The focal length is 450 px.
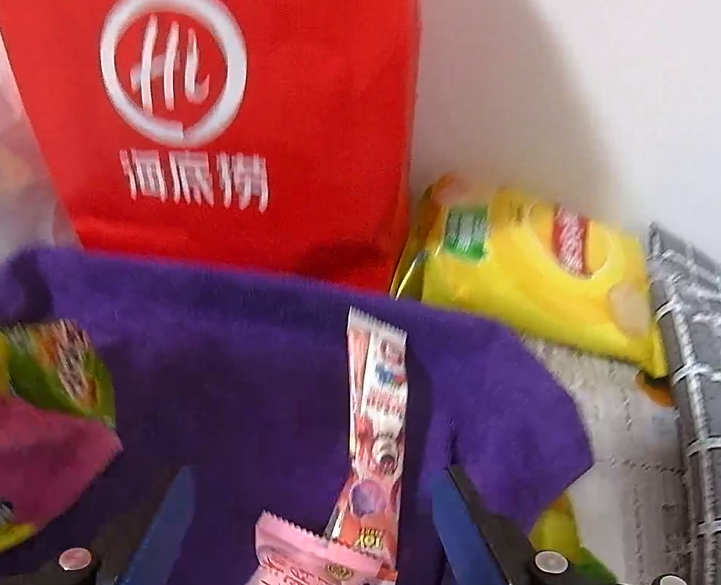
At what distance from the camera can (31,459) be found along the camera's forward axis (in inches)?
6.14

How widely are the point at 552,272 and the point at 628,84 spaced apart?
0.159 m

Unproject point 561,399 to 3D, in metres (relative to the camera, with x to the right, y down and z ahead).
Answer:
(0.102, 0.050, 0.206)

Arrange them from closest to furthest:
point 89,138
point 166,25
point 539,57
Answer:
point 166,25 → point 89,138 → point 539,57

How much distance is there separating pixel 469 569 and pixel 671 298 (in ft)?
0.756

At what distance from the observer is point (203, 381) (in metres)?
0.233

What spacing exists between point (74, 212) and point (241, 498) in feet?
0.726

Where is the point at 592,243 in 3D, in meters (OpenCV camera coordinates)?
(0.154, -0.036, 0.273)

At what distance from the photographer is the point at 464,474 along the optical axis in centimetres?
9.9

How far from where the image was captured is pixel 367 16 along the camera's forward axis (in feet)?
0.496

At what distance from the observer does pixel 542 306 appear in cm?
24.9

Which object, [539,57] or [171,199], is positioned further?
[539,57]

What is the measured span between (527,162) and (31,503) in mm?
380

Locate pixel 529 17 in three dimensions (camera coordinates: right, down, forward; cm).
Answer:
(11.5, -18.6, 24.6)

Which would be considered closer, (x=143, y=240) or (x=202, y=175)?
(x=202, y=175)

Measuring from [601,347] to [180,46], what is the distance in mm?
280

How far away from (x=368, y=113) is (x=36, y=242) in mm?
267

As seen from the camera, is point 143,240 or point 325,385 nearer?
point 325,385

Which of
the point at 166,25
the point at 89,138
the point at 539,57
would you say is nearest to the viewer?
the point at 166,25

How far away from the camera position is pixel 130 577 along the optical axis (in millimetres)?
59

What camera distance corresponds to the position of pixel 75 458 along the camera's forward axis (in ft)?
0.585

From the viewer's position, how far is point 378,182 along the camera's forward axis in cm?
20.6

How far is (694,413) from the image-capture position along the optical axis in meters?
0.184
